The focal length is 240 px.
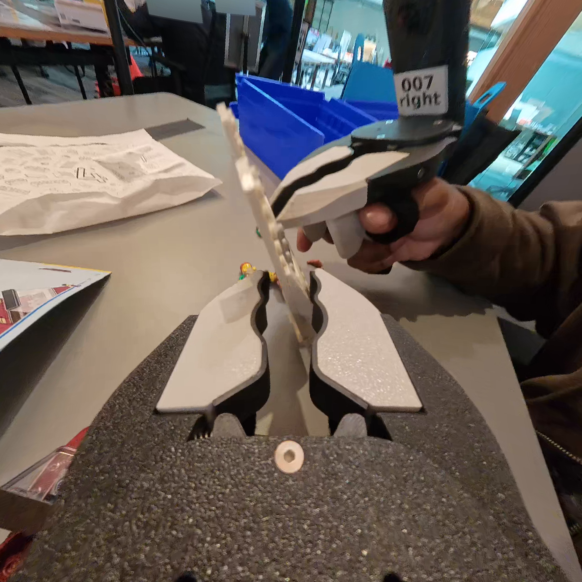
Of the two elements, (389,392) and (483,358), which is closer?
(389,392)

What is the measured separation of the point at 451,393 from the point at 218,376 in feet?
0.212

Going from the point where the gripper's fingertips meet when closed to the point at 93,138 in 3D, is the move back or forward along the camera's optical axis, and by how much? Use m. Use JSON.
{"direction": "forward", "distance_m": 0.217}

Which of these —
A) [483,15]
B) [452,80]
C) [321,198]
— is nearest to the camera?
[321,198]

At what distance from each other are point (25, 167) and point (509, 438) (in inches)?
21.44

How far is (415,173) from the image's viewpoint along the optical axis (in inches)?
5.61

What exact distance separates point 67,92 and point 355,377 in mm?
4120

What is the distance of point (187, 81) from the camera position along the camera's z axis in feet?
5.487

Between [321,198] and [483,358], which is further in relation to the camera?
[483,358]

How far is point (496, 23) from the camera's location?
385.3 cm

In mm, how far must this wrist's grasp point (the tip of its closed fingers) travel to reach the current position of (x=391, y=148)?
112

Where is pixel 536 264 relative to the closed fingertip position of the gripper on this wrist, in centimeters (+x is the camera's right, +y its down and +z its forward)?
(27.0, -1.9, 12.4)

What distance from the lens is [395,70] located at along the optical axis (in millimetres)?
176

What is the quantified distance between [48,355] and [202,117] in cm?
57.7

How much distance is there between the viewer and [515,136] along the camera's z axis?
62.3 centimetres

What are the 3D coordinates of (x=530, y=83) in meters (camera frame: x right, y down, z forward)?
(3.325, -2.880, 3.389)

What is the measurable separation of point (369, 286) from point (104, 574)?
0.285 meters

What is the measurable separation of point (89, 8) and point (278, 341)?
2268 mm

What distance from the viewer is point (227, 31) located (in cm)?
134.4

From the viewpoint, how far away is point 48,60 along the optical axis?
4.089 feet

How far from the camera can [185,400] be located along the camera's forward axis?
0.064m

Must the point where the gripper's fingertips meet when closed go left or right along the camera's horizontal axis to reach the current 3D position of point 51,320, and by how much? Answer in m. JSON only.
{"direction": "left", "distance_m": 0.174}

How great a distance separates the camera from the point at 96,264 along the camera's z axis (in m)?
0.219

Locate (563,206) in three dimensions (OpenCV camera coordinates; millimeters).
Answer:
(301, -93, 270)

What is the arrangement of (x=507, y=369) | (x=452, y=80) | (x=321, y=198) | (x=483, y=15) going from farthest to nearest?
(x=483, y=15)
(x=507, y=369)
(x=452, y=80)
(x=321, y=198)

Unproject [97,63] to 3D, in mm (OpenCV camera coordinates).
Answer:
(-1158, -1362, 1463)

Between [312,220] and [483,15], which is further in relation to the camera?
[483,15]
